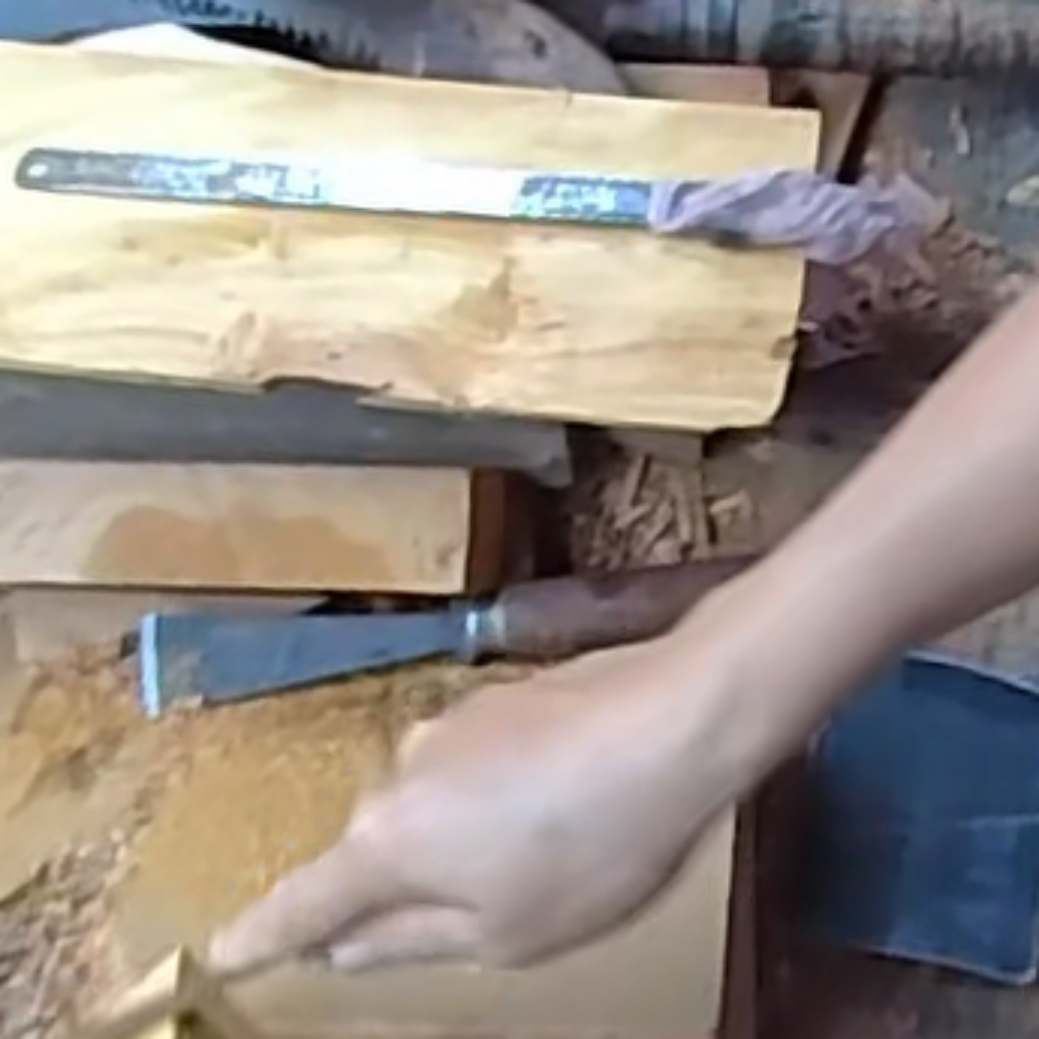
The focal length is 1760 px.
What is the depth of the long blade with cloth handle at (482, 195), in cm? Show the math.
Endpoints: (37, 149), (932, 230)
Physical span ≈ 32.9 cm
Apparent span = √((932 − 37)² + (230 − 149)²) = 899 px
Distance = focal length × physical span / apparent span = 1760 × 32.9 / 899 = 64.4 cm
